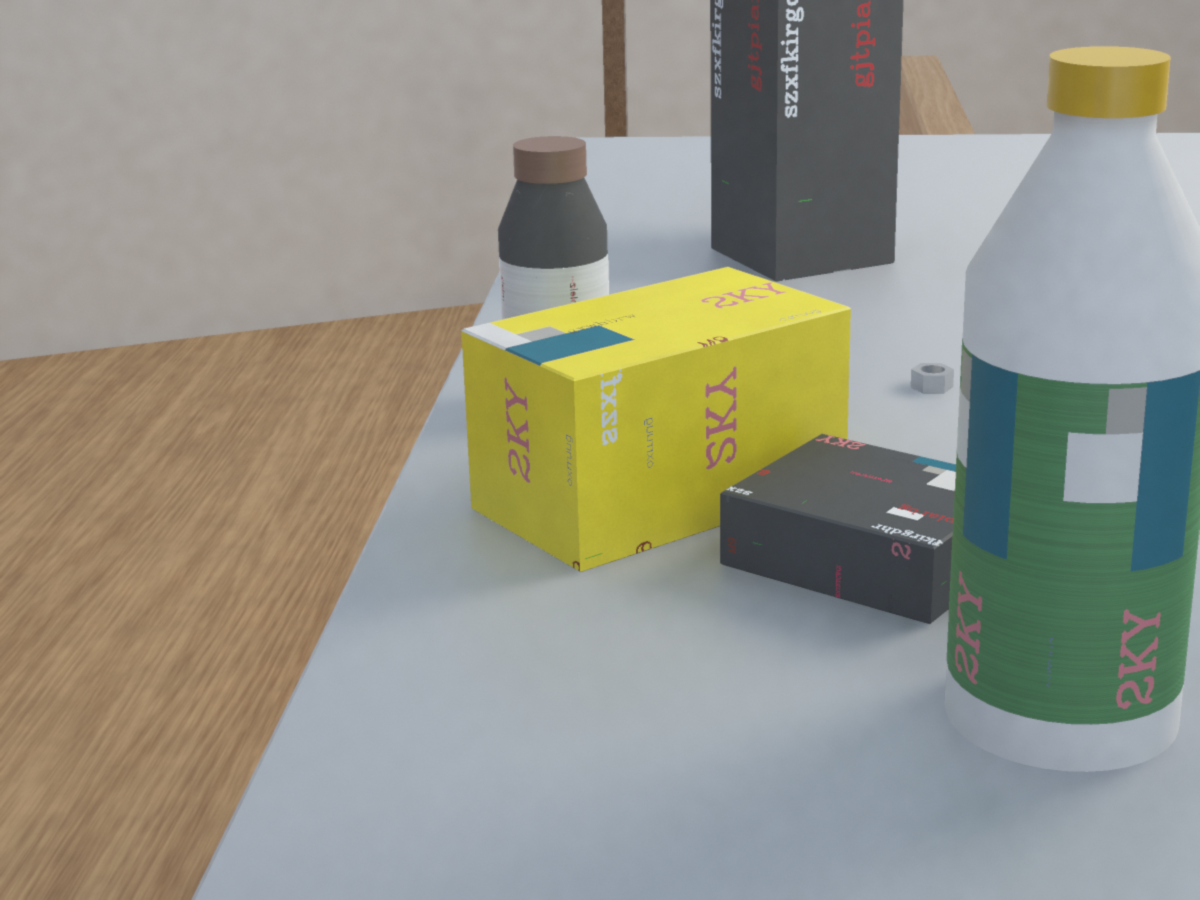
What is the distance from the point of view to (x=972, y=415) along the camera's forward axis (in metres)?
0.500

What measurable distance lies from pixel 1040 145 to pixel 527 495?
708 millimetres

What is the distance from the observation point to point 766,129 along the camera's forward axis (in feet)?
3.093

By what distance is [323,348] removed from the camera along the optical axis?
11.082 ft

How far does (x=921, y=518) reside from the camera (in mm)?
607

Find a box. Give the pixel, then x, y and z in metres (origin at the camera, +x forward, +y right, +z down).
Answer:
(646, 408), at (0.636, 0.016, -0.014)

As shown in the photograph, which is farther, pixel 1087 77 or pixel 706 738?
pixel 706 738

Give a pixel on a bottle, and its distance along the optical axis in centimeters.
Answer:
(1080,438), 47.7 centimeters

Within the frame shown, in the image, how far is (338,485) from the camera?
2.766 meters

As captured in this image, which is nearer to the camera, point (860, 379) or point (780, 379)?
point (780, 379)

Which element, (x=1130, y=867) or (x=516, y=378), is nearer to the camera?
(x=1130, y=867)

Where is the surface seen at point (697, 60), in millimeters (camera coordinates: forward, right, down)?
(3586, 190, -757)

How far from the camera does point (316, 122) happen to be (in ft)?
11.133

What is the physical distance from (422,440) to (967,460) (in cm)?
31.0

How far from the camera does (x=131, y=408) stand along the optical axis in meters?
3.105

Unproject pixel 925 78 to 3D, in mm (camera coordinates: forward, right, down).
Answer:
(2392, 422, -482)

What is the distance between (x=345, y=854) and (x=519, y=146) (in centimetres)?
35.4

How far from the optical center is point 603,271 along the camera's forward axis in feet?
2.507

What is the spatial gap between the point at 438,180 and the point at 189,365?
59.4cm
